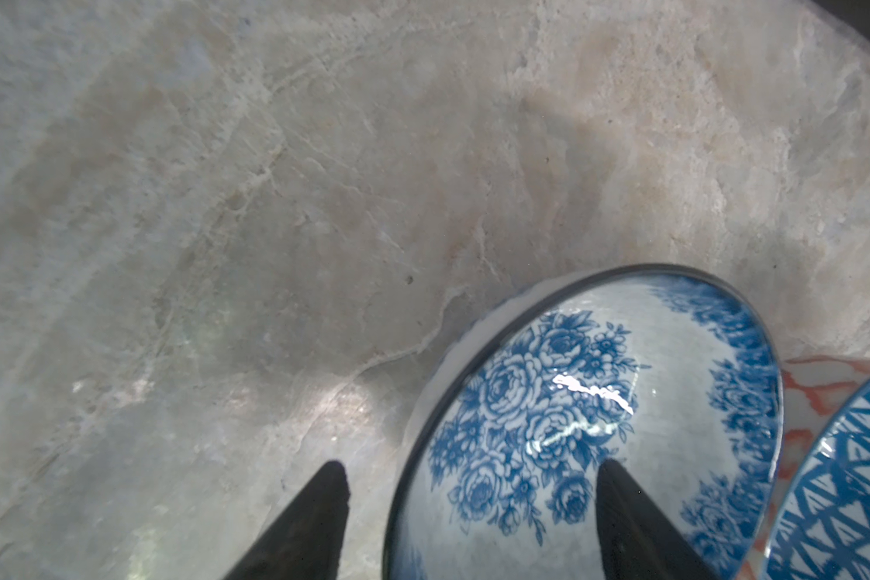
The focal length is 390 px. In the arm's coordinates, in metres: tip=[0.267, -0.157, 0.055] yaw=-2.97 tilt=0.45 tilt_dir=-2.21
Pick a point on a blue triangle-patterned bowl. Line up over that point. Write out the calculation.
Blue triangle-patterned bowl: pixel (867, 473)
Where the gripper would land: (424, 392)
Offset right in the picture ≈ 0.200 m
Offset up in the picture ≈ -0.057 m
Picture right, in the arm's axes = (cos(yaw), sin(yaw)) = (cos(-2.97), sin(-2.97)) = (-0.985, -0.171)
Picture up, in the arm's axes = (-sin(yaw), cos(yaw)) = (0.171, -0.985)
Move = offset right × picture right + offset up × picture up = 0.200 × (-0.985, -0.171) + (-0.057) × (0.171, -0.985) = (-0.207, 0.022) m
Target = tip + move = (0.267, -0.157) + (-0.207, 0.022) = (0.060, -0.135) m
Length of the move = √((-0.207)² + 0.022²) = 0.208 m
Lined up before moving (within 0.02 m)? 0.208 ≥ 0.02, so no
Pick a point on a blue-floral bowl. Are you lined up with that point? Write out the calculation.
Blue-floral bowl: pixel (588, 412)
Where the gripper would land: (424, 392)
Offset right in the picture ≈ 0.060 m
Offset up in the picture ≈ -0.012 m
Picture right, in the arm's axes = (cos(yaw), sin(yaw)) = (cos(-2.97), sin(-2.97)) = (-0.985, -0.171)
Picture up, in the arm's axes = (-sin(yaw), cos(yaw)) = (0.171, -0.985)
Move = offset right × picture right + offset up × picture up = 0.060 × (-0.985, -0.171) + (-0.012) × (0.171, -0.985) = (-0.061, 0.002) m
Target = tip + move = (0.267, -0.157) + (-0.061, 0.002) = (0.206, -0.155) m
Length of the move = √((-0.061)² + 0.002²) = 0.061 m
Lined up (within 0.02 m)? 0.061 ≥ 0.02, so no
